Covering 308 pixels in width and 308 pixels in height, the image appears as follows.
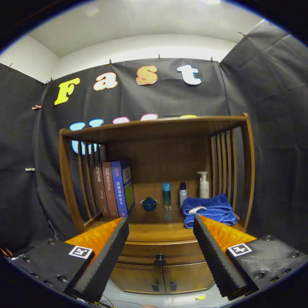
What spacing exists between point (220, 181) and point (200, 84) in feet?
3.347

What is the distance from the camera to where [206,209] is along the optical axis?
1.299 feet

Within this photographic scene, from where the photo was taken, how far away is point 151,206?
1.836ft

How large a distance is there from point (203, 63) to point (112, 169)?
1469mm

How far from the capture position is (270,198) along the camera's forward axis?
0.620 metres

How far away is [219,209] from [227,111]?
1.001 m

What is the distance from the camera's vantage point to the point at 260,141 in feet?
2.563

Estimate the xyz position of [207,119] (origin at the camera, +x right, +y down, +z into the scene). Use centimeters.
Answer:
(13.3, -10.3, 32.9)

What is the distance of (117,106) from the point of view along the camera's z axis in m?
1.060

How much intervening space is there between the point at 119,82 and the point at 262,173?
1415 mm

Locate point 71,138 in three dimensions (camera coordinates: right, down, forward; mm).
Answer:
(-270, -61, 401)

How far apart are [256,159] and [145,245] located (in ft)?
3.102

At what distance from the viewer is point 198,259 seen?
298 mm

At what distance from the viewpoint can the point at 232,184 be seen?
0.423 meters

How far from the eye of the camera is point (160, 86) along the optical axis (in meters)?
1.074

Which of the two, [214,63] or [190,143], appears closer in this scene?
[190,143]

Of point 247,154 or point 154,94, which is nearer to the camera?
point 247,154

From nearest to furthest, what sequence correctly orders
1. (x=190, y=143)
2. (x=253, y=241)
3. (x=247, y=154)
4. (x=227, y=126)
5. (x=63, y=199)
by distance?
(x=253, y=241), (x=247, y=154), (x=227, y=126), (x=190, y=143), (x=63, y=199)

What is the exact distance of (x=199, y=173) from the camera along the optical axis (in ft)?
1.889

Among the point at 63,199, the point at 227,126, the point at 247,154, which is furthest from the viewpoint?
the point at 63,199

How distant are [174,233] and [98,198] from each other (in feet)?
1.119

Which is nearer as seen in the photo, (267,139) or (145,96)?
(267,139)

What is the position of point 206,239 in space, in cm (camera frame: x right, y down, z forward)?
(4.1, 7.7, 8.5)
